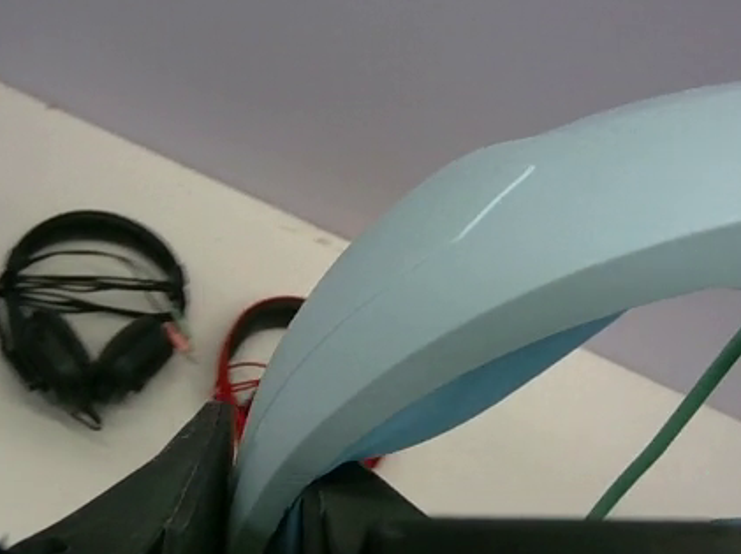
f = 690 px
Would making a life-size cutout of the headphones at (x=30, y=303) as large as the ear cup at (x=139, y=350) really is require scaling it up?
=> no
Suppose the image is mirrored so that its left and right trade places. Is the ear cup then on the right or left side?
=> right
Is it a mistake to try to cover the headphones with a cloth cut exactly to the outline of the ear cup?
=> yes
